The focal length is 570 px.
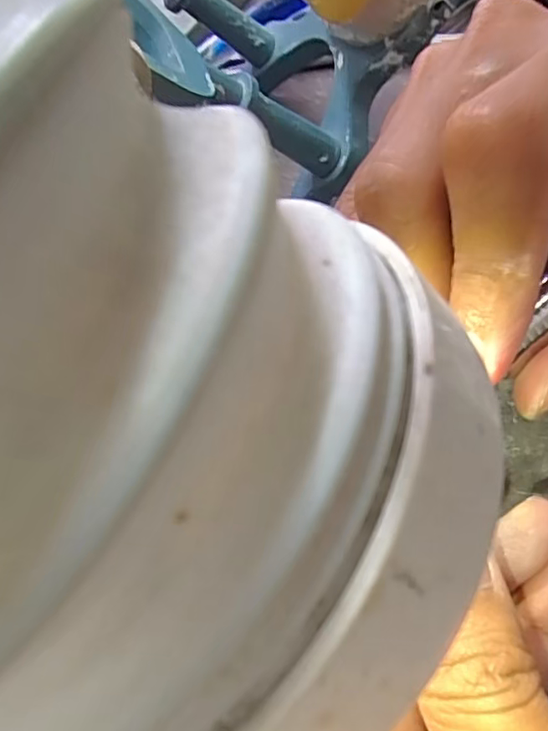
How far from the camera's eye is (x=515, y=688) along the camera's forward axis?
2.95 inches

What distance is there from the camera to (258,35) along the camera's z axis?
9.15 inches

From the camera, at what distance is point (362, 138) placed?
0.198m

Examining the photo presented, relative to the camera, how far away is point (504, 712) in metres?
0.072

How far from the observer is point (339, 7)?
16.4cm
